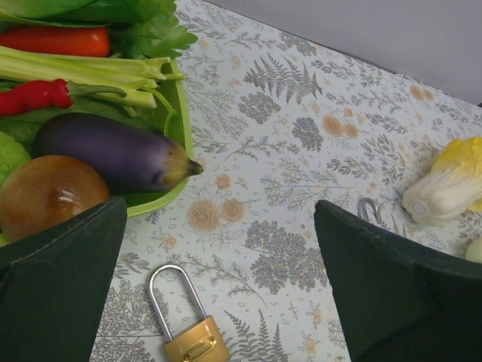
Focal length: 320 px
If a crop mistakenly cut the purple eggplant out of the photo, which half was kept, right or left?
Answer:
right
Which way, right or left, should you tell someone standing in front of the camera and facing it to turn so the purple eggplant is straight ahead?
Answer:
right
